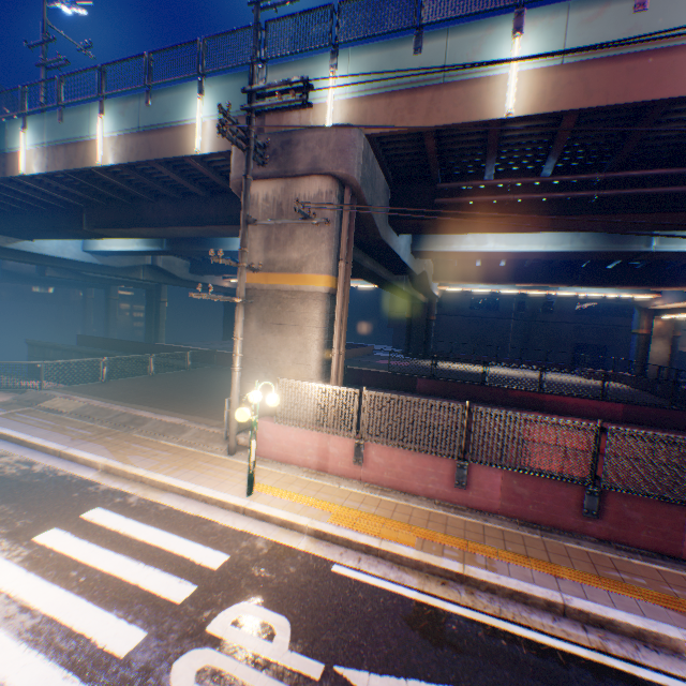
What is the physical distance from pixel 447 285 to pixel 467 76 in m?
25.7

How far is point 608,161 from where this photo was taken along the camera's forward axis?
10625 mm

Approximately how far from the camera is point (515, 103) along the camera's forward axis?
8.75 m

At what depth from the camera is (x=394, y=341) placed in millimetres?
56094

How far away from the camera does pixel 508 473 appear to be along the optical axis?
23.2 ft

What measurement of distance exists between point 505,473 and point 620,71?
31.4 feet

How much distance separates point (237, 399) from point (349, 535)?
180 inches

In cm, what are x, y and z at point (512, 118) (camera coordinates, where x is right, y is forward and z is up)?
(436, 881, 577)

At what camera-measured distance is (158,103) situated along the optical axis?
41.9ft

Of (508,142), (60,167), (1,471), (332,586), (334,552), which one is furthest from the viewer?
(60,167)

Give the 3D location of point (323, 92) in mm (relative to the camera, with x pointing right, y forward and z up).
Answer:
(-607, 10492, 7656)

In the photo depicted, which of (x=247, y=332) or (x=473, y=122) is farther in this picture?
(x=247, y=332)

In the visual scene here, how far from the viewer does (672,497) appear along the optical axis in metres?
6.03

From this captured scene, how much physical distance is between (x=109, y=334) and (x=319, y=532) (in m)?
74.6

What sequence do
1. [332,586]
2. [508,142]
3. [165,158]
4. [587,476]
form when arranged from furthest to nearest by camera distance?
[165,158] → [508,142] → [587,476] → [332,586]

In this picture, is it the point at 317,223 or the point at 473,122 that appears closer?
the point at 317,223

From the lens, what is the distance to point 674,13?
7578mm

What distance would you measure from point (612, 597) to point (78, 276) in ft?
177

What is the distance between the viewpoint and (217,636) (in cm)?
428

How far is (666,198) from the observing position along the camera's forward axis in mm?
10461

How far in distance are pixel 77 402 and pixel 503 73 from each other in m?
16.7

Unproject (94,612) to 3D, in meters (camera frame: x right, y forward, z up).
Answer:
(-3.24, 4.47, -3.52)
